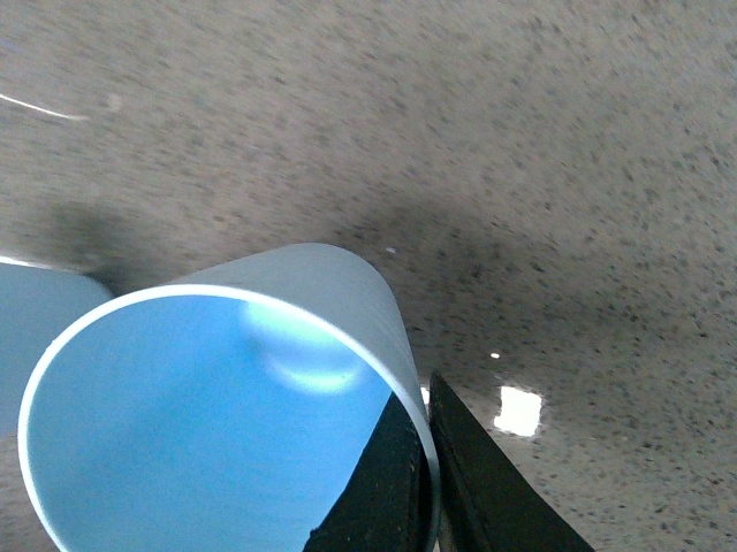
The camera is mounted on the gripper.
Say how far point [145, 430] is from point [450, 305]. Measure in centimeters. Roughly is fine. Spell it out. twelve centimetres
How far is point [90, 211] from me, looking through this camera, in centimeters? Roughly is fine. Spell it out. twenty-one centimetres
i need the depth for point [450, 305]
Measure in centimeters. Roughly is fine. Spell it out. eighteen centimetres
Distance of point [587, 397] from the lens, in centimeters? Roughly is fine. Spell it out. eighteen centimetres
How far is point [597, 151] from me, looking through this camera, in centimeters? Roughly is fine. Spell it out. seventeen centimetres
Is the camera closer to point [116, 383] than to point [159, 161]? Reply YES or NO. YES
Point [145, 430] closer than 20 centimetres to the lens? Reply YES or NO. YES
